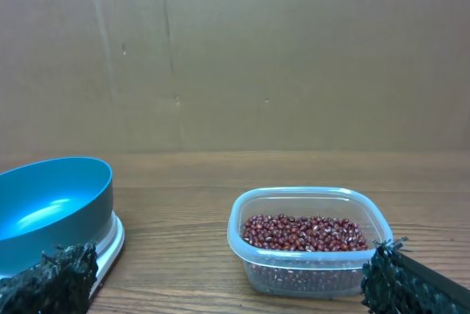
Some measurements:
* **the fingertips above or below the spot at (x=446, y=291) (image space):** above
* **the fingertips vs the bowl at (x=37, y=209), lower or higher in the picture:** lower
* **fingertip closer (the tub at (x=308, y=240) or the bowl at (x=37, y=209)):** the tub
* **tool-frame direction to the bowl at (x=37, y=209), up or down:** down
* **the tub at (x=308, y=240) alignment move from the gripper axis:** right 7.7 cm; down 13.5 cm
